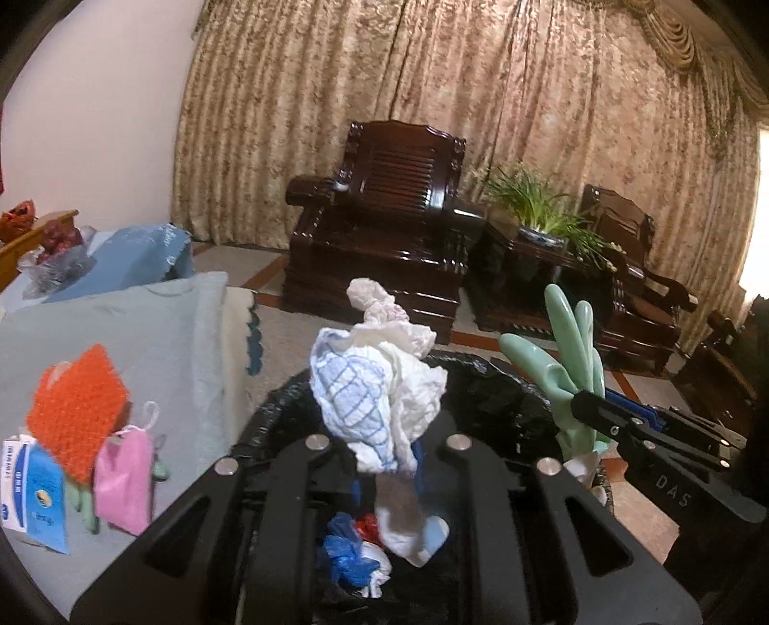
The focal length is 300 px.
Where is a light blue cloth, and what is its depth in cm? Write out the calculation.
Position in the image: (348, 385)
Edge pixels: (319, 405), (386, 395)
Size in the image = √((386 - 319)² + (405 - 395)²) = 68 px
Real size ≈ 2.1 cm
Depth = focal length · real size / size in the image = 300 · 2.1 / 68 = 9.3 cm
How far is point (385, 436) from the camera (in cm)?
8.0
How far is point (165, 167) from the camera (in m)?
1.656
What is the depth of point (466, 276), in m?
1.909
